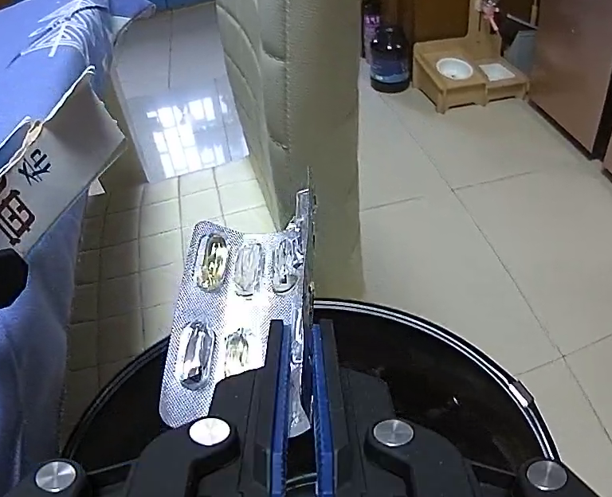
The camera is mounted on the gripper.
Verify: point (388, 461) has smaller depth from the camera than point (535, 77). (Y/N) Y
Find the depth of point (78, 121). 13.7 centimetres
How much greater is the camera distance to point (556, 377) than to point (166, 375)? 76.5 centimetres
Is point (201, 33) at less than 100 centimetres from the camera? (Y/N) N
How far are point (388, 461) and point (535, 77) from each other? 179.1 centimetres
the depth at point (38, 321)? 21.1 centimetres
